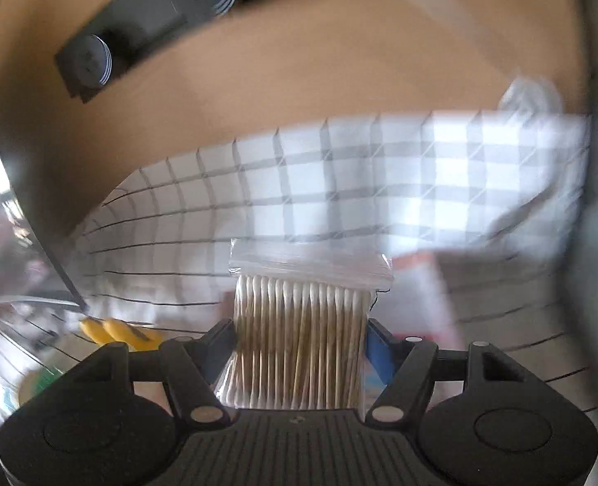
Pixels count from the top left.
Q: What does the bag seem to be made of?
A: It seems to be made of clear plastic.
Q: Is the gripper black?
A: Yes, the gripper is black.
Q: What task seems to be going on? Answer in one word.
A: Grasping
Q: Which is at a greater distance from the camera, the checked cloth near [376, 180] or the point at [128, 200]?
A: point at [128, 200]
Q: How far into the scene is the cotton swab bag near [302, 337], counting from the camera? Measure in cm. Number only.
A: 12.0
Q: The spot near [421, 295] closer than the point at [393, 398]? Answer yes or no.
A: No.
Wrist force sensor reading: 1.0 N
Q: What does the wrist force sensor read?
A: 1.0 N
